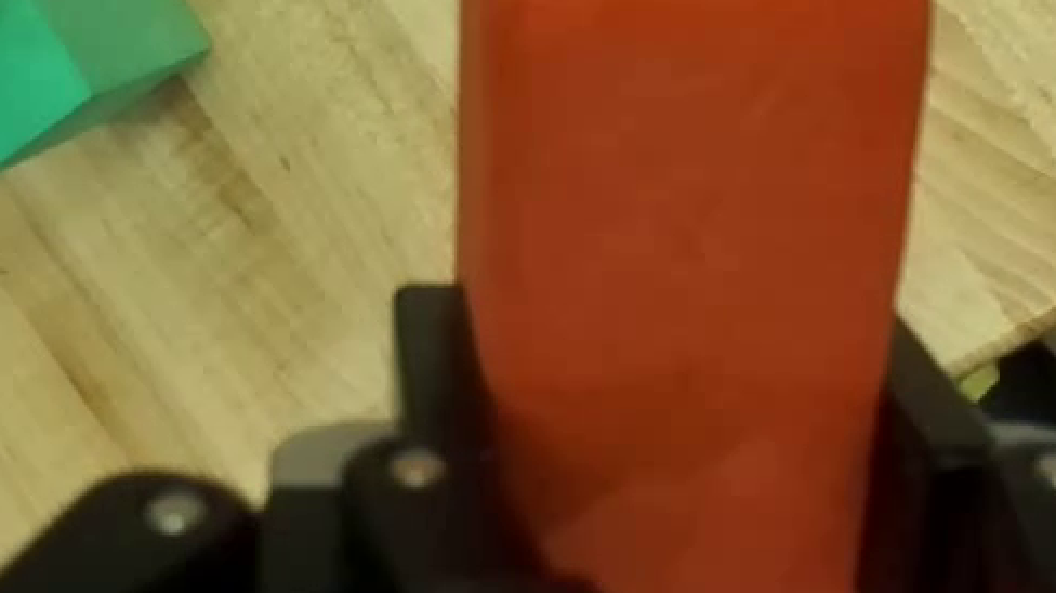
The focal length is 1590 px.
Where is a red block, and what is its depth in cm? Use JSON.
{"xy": [695, 130], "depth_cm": 13.3}
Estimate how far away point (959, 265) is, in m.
0.363
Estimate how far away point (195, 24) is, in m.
0.393
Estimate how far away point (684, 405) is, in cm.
14.2
